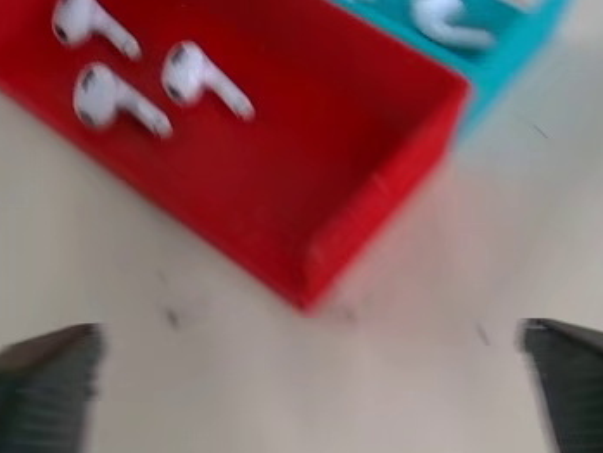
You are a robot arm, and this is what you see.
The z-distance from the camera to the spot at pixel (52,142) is 227 mm.
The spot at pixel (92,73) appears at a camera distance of 227 mm.
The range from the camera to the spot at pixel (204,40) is 254 mm.
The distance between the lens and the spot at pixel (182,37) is 255 mm.
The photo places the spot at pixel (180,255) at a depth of 203 mm.
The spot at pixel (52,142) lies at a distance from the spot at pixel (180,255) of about 64 mm.
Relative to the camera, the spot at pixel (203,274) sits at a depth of 200 mm.
